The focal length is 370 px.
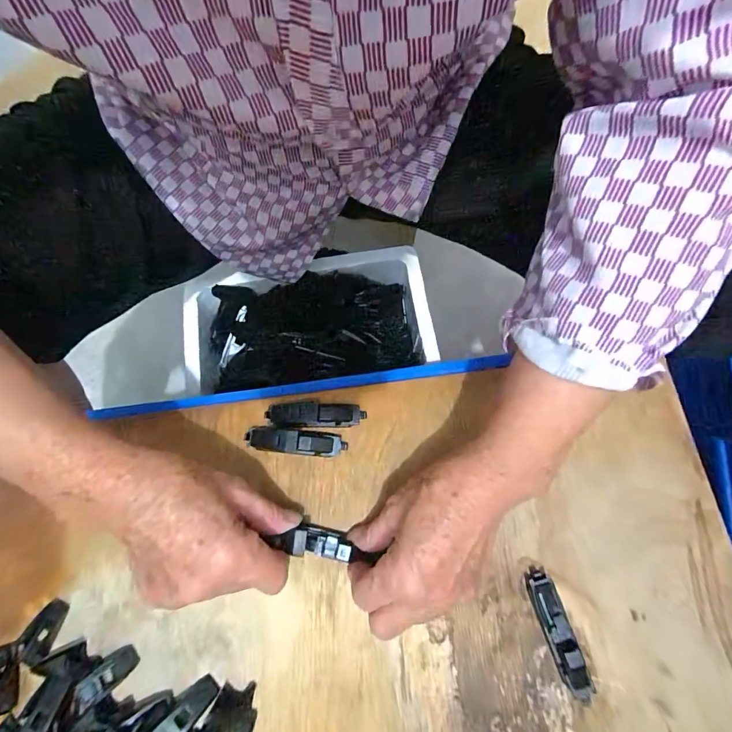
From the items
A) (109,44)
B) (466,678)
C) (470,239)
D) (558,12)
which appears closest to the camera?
(109,44)

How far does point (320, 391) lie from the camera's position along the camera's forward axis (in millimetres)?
333

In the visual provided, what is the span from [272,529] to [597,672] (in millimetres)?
248

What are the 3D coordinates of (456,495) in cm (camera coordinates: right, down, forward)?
(5.5, 7.8, 22.5)

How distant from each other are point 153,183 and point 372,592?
361 mm

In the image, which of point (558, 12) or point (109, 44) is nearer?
point (109, 44)

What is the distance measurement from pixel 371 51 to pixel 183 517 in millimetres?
261

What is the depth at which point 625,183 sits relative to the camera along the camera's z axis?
178 mm

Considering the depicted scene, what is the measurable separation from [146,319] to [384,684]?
2.157ft

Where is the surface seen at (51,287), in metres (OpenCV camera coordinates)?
(-0.275, -0.068, 0.325)

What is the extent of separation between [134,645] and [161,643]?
2.0 cm

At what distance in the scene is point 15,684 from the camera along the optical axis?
266 mm

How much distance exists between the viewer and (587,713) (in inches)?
10.00

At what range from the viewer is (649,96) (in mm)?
163

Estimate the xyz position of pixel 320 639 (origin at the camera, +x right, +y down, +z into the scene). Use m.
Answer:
(-0.034, 0.202, 0.274)

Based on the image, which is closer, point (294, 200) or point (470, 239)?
point (294, 200)

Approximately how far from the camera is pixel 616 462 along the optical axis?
303mm

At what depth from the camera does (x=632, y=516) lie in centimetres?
29.1

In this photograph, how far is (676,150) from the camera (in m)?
0.166

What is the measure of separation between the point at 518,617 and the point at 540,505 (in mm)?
81

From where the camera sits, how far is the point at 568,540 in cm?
28.4

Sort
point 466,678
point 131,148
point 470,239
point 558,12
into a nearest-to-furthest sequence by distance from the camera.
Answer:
1. point 558,12
2. point 466,678
3. point 131,148
4. point 470,239

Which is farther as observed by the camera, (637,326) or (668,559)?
(668,559)
